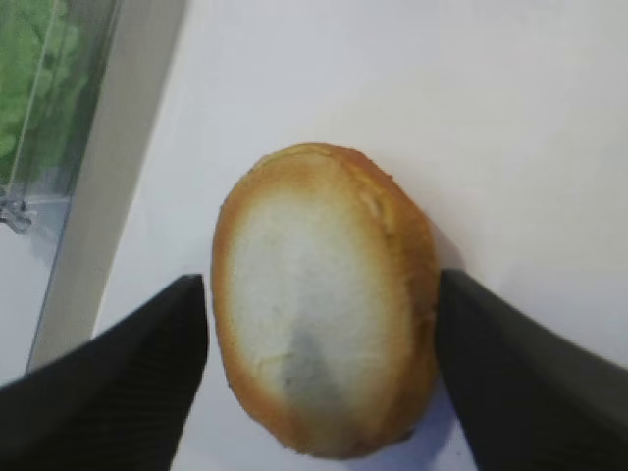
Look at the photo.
The spot at (25, 33) sits 20.0 centimetres from the camera.
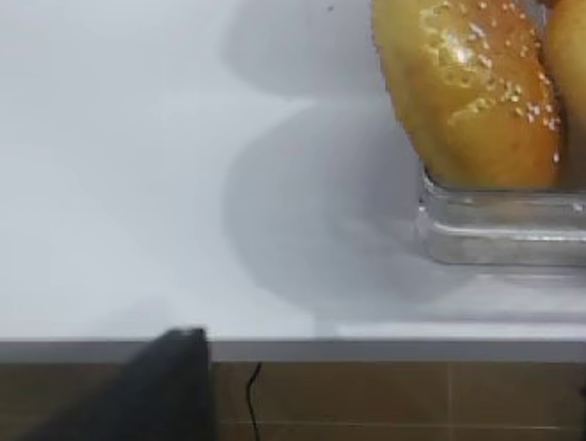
The spot at (340, 392) sits 112.7 centimetres from the camera.
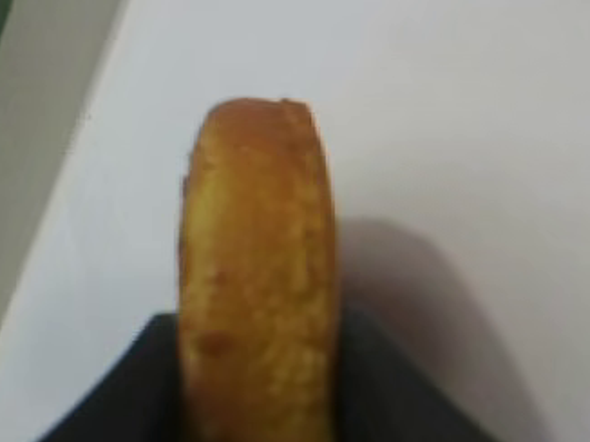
The spot at (160, 133) sits 20.7 centimetres from the camera.
